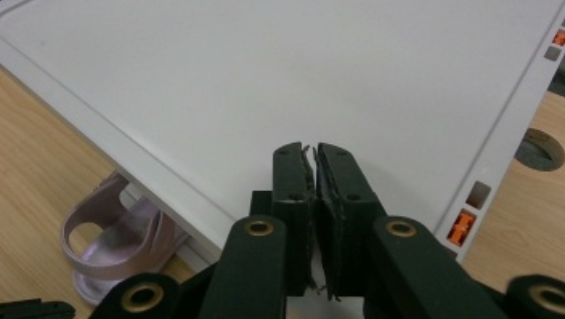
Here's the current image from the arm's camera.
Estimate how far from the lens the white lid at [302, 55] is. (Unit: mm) 147
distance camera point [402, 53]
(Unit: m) 0.144
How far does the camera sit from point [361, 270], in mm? 75
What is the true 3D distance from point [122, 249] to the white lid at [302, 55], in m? 0.201
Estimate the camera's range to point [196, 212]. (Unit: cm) 10.7
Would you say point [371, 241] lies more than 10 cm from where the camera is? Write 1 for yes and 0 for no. 0
